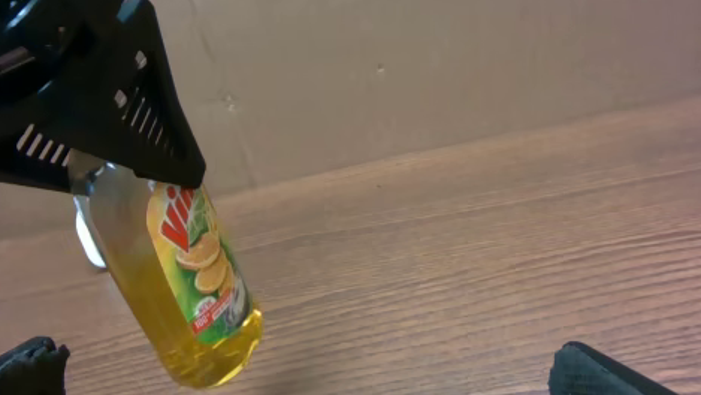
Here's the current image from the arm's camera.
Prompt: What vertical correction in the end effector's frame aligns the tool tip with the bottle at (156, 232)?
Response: 3.1 cm down

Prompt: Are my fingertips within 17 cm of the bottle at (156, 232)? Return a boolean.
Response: true

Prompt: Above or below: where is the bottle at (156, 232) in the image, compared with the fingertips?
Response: above

